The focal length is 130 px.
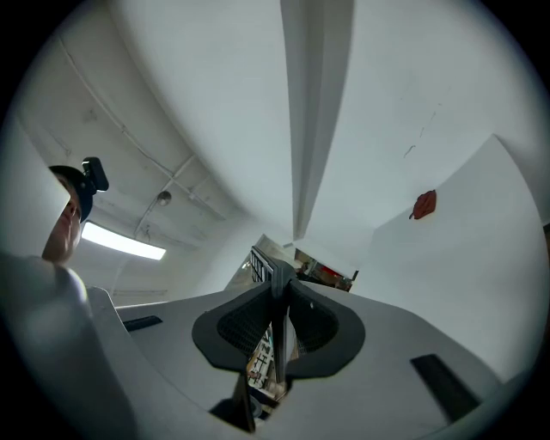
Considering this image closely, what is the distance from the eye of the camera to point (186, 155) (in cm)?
136.8

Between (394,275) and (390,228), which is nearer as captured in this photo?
(394,275)

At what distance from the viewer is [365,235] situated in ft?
3.439

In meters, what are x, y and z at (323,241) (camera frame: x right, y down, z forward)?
(0.670, 0.334, 1.827)

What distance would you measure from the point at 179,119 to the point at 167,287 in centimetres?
324.8

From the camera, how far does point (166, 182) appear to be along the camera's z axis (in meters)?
1.303

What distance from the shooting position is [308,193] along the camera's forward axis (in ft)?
3.524

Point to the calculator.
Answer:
(259, 265)

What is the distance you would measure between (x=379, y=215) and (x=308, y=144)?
25.99 inches

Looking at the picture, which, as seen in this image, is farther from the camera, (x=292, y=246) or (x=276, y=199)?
(x=292, y=246)

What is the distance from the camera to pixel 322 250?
7.261ft

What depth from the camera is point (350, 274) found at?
80.78 inches

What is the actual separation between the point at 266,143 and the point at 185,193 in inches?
67.15

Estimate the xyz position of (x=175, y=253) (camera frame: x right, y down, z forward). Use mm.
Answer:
(-1966, 671, 2079)

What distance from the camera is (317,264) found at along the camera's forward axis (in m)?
3.059

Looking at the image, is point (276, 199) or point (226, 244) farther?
point (226, 244)

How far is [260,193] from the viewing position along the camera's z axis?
4.242ft

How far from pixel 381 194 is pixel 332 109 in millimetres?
524
